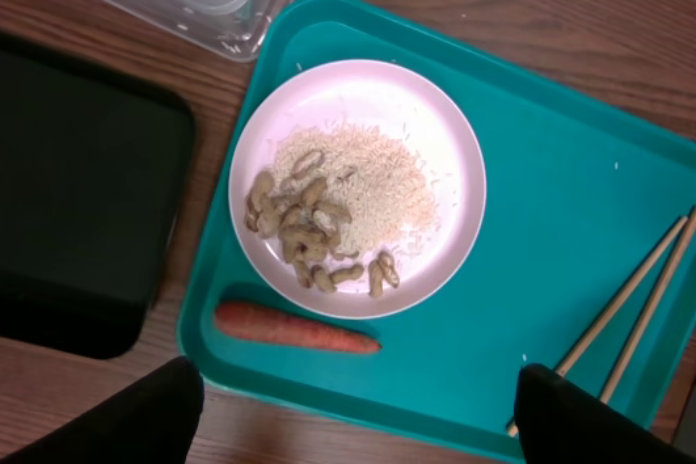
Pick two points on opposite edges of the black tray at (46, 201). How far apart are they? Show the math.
True span ≈ 20.4 cm
Opposite edges: (4, 334), (73, 58)
Span in the image = √((73 − 4)² + (334 − 58)²) = 284 px
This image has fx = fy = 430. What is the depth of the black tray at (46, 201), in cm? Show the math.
Depth = focal length × true span ÷ span in the image = 430 × 20.4 ÷ 284 = 30.9 cm
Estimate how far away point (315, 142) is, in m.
0.310
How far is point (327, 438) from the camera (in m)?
0.357
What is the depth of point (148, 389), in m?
0.075
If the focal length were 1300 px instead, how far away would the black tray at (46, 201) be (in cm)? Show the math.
Depth = focal length × true span ÷ span in the image = 1300 × 20.4 ÷ 284 = 93.4 cm
